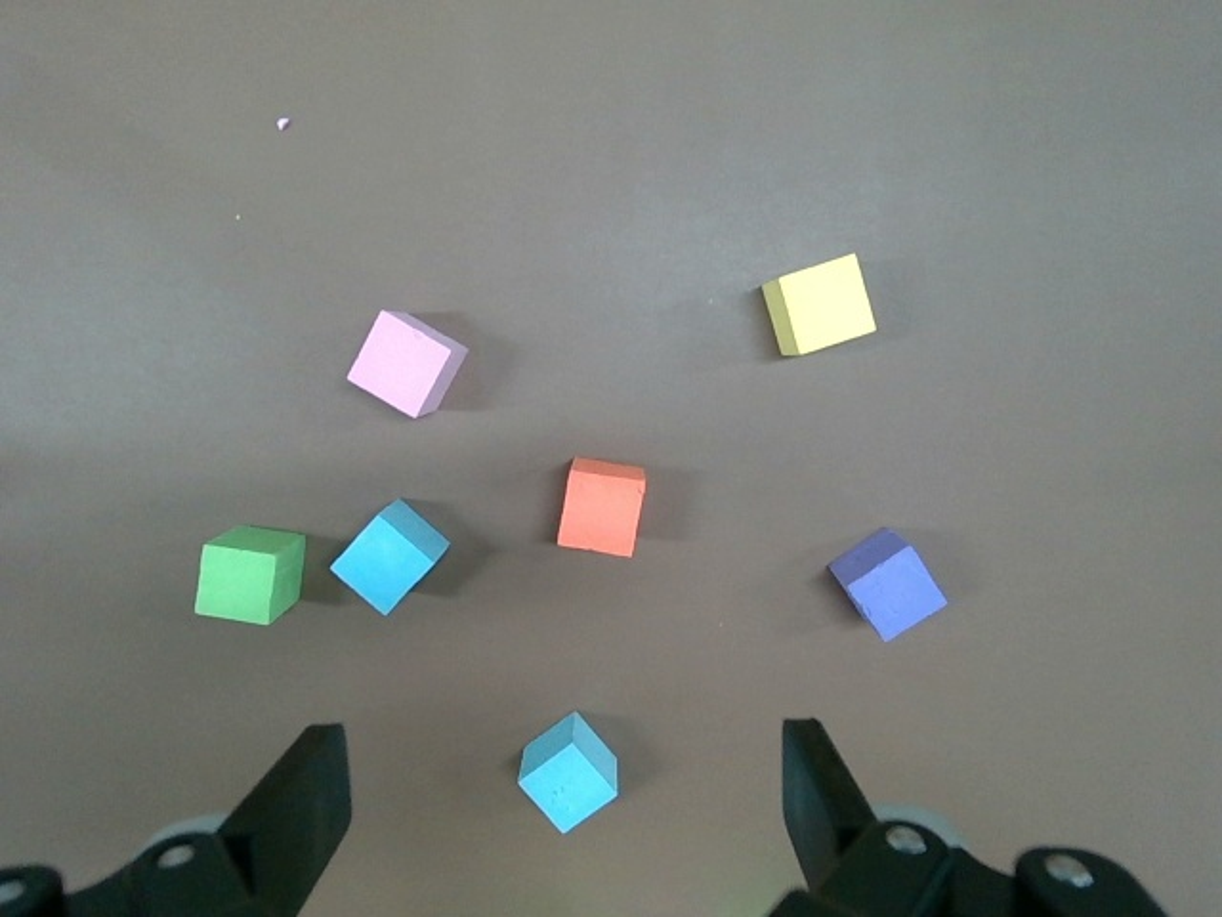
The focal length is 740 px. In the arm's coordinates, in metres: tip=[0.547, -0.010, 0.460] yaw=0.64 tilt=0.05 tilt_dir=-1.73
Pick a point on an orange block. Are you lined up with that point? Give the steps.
Orange block: pixel (604, 495)
Spot straight below the gripper: (615, 450)
Error right in the picture ~ -0.008 m
Error up in the picture ~ -0.027 m
Picture right, in the arm's axes = (cos(yaw), sin(yaw)) = (cos(0.64), sin(0.64)) = (0.802, 0.597)
Picture up, in the arm's axes = (-sin(yaw), cos(yaw)) = (-0.597, 0.802)
Move = error right * picture right + error up * picture up = -0.008 * (0.802, 0.597) + (-0.027) * (-0.597, 0.802) = (0.010, -0.026) m
Goal = tip + move = (0.547, -0.010) + (0.010, -0.026) = (0.557, -0.036) m
Length of the move = sqrt(0.010**2 + (-0.026)**2) = 0.028 m
Lined up (within 0.02 m)? 0.028 >= 0.02, so no
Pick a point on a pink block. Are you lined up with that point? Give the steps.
Pink block: pixel (409, 362)
Spot straight below the gripper: (615, 450)
Error right in the picture ~ -0.152 m
Error up in the picture ~ 0.076 m
Picture right, in the arm's axes = (cos(yaw), sin(yaw)) = (cos(0.64), sin(0.64)) = (0.802, 0.597)
Picture up, in the arm's axes = (-sin(yaw), cos(yaw)) = (-0.597, 0.802)
Move = error right * picture right + error up * picture up = -0.152 * (0.802, 0.597) + 0.076 * (-0.597, 0.802) = (-0.167, -0.030) m
Goal = tip + move = (0.547, -0.010) + (-0.167, -0.030) = (0.380, -0.040) m
Length of the move = sqrt((-0.167)**2 + (-0.030)**2) = 0.170 m
Lined up (within 0.02 m)? 0.170 >= 0.02, so no
